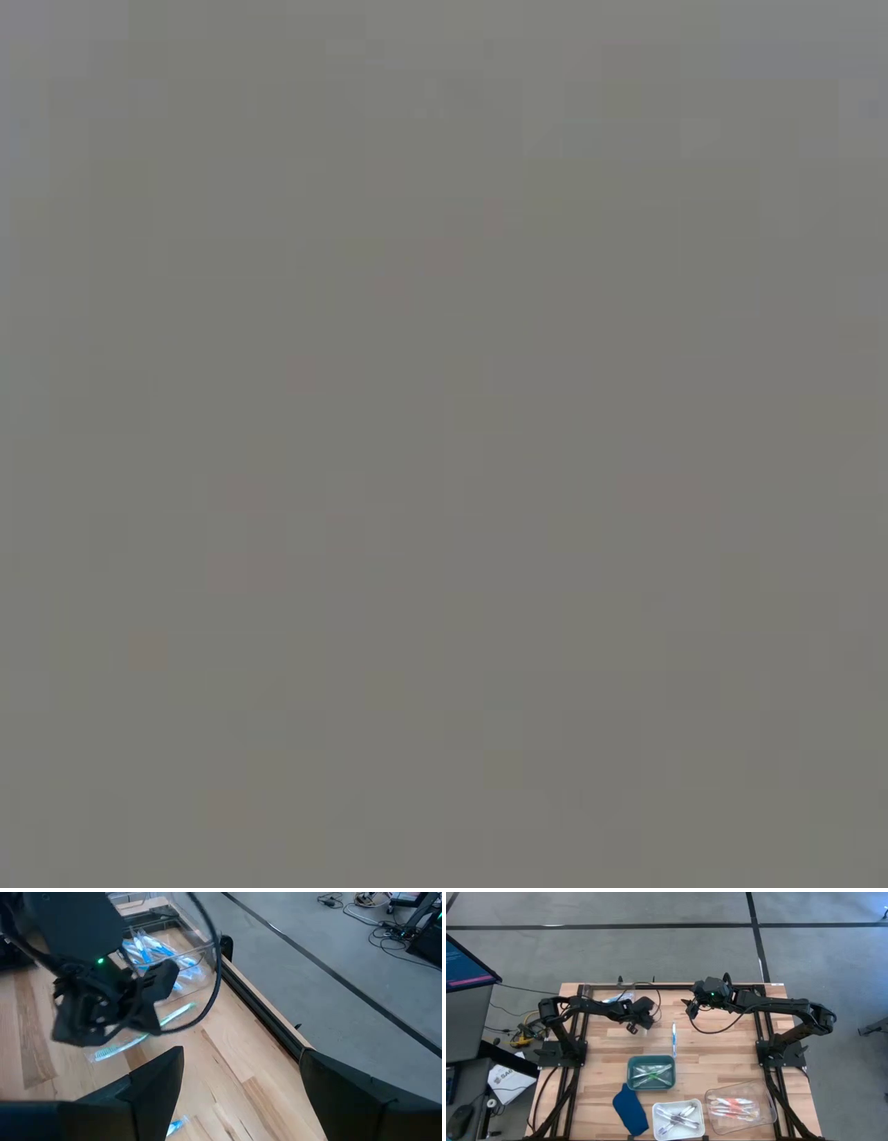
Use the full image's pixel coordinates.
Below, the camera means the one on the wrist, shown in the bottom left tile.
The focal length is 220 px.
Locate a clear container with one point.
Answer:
(162,953)

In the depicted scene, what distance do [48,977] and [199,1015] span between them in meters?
0.315

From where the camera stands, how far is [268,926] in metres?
2.257

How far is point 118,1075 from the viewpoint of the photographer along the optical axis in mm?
327

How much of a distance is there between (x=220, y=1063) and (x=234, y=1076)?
0.029m

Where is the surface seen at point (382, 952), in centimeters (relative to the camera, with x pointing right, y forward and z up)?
(150.4, 207.6, 59.3)

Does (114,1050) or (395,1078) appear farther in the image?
(395,1078)

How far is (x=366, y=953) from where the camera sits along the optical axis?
2054 millimetres

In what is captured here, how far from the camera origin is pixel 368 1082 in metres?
0.070

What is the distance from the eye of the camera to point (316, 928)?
2.275 meters

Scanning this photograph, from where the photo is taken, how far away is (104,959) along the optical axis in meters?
0.250

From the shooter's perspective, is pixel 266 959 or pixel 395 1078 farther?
pixel 266 959

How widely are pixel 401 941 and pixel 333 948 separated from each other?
77.7 cm

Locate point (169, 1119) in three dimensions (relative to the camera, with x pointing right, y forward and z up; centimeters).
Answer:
(-2.0, 8.8, -4.0)

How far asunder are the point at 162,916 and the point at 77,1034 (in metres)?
0.458

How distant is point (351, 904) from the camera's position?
8.820 ft

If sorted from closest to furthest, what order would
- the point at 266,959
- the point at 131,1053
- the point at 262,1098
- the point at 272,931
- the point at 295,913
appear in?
1. the point at 262,1098
2. the point at 131,1053
3. the point at 266,959
4. the point at 272,931
5. the point at 295,913

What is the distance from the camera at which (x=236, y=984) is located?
44.9 centimetres
